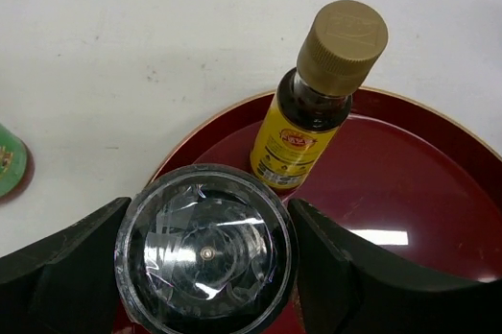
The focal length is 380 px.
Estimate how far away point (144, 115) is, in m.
0.29
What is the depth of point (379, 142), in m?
0.29
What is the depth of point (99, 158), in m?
0.28
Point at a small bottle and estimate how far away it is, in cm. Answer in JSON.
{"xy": [346, 39], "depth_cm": 13.5}
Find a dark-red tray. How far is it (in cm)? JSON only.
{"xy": [404, 177], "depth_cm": 28.3}
